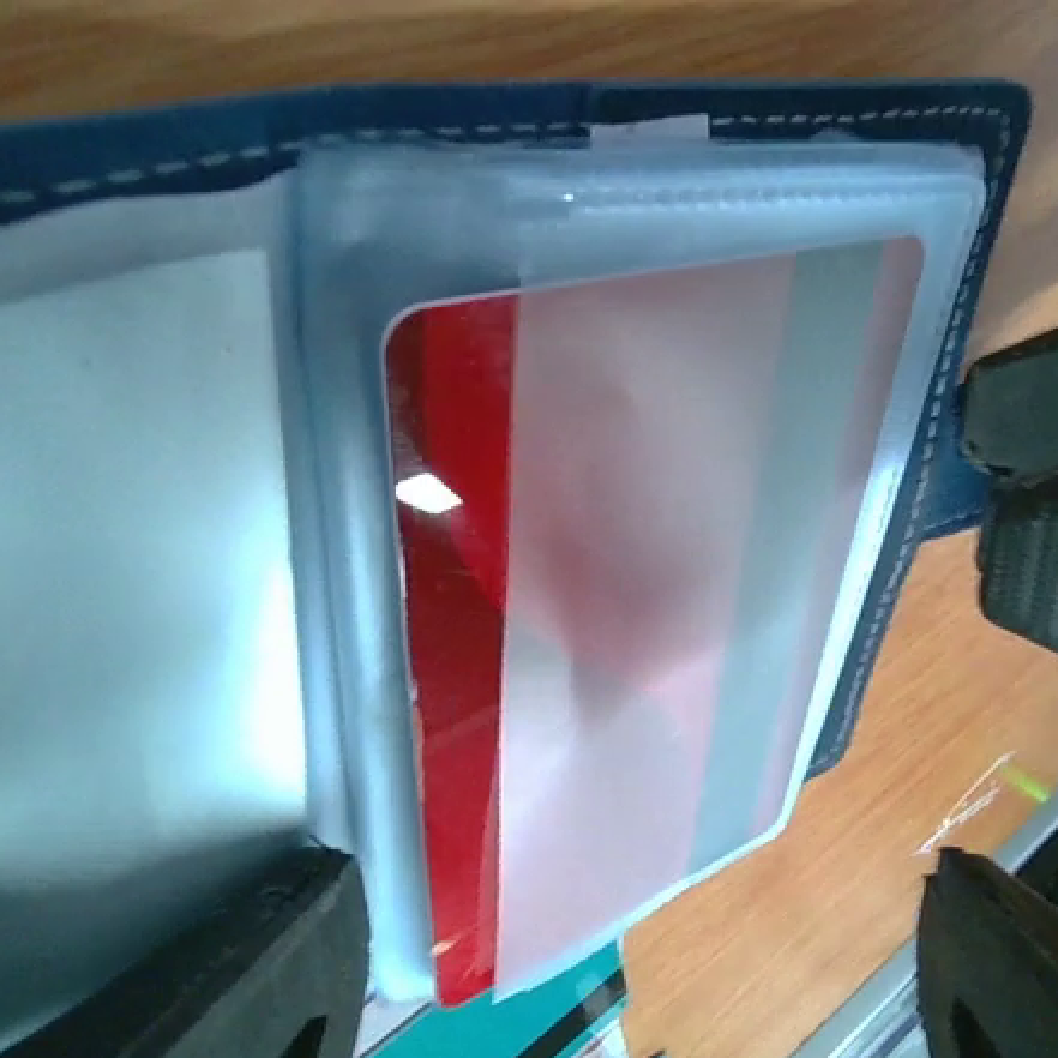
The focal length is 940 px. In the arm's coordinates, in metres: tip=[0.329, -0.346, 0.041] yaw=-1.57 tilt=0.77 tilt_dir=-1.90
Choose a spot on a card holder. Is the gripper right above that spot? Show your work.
Card holder: pixel (101, 401)
Where the gripper would land: (517, 776)
Gap right in the image ≈ -0.026 m
Gap up in the image ≈ 0.055 m
Image right, in the arm's axes = (cos(yaw), sin(yaw)) = (cos(-1.57), sin(-1.57)) = (0.001, -1.000)
Image up, in the arm's axes = (-sin(yaw), cos(yaw)) = (1.000, 0.001)
Move = gap right * image right + gap up * image up = -0.026 * (0.001, -1.000) + 0.055 * (1.000, 0.001) = (0.055, 0.026) m
Target = tip + move = (0.329, -0.346) + (0.055, 0.026) = (0.384, -0.320) m
Length of the move = sqrt(0.055^2 + 0.026^2) = 0.061 m
Lined up (within 0.02 m)? 0.061 >= 0.02, so no
